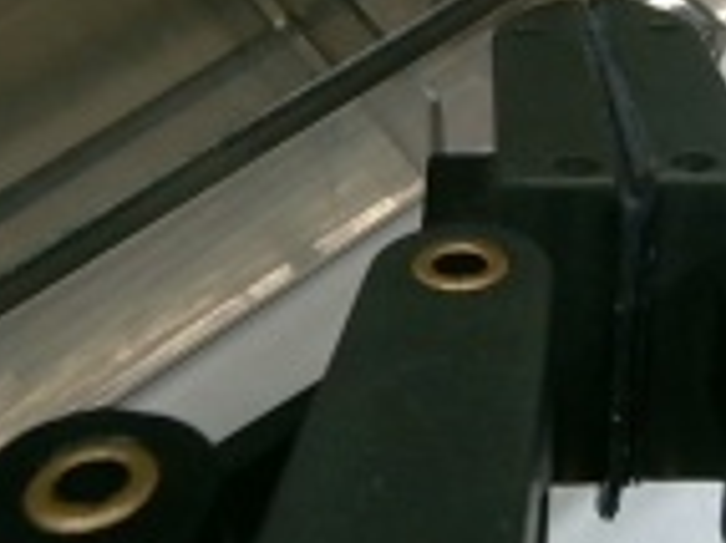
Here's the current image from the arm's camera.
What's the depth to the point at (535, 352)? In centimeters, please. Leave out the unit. 6.8
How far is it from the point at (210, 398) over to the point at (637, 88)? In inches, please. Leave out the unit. 2.8
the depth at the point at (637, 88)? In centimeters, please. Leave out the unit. 9.1
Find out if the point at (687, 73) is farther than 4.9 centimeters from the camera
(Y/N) Y
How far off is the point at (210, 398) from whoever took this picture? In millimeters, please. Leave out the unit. 141
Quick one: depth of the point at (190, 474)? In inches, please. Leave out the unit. 2.5
